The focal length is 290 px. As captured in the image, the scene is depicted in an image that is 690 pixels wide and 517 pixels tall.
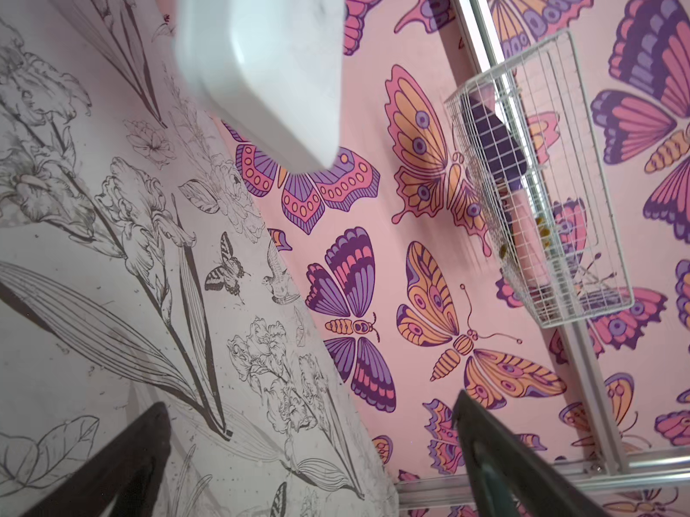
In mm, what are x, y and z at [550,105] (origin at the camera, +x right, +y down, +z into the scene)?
(290, -206, 448)

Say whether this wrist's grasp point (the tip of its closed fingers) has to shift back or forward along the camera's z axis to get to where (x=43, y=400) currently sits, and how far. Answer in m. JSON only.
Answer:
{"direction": "forward", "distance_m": 0.062}

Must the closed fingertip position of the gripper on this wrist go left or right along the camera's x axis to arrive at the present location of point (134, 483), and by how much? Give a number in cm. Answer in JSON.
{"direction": "left", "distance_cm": 4.6}

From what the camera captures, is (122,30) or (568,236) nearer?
(122,30)

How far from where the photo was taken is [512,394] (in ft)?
1.971

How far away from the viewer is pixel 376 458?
0.617m

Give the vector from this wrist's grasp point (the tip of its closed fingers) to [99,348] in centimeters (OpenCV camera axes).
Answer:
(-16.7, 1.3, 10.0)

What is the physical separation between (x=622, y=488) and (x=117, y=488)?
814 millimetres

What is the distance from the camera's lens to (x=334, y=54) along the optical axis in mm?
81

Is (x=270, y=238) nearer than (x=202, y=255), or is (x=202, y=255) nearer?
(x=202, y=255)

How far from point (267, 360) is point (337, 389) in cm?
21.9

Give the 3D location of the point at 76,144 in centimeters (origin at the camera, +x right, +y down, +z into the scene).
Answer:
(-23.2, -9.2, 22.4)

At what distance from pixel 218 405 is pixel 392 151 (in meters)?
0.417

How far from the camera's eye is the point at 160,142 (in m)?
0.321

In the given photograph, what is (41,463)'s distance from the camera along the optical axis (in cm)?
14.8

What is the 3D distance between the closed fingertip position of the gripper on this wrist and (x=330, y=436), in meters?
0.428

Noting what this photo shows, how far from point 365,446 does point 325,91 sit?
2.087ft

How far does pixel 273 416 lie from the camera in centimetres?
35.1

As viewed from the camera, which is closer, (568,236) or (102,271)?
(102,271)

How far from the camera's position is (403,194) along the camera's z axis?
19.91 inches

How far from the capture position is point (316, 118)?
0.072 metres

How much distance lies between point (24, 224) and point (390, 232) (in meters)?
0.460

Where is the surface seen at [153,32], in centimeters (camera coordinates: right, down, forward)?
(-27.3, -30.2, 38.1)

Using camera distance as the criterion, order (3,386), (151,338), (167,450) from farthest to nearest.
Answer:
(151,338) > (3,386) > (167,450)

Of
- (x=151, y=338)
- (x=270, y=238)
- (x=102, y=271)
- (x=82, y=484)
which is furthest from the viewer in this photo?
(x=270, y=238)

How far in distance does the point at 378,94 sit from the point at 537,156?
0.837 feet

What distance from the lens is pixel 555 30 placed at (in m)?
0.421
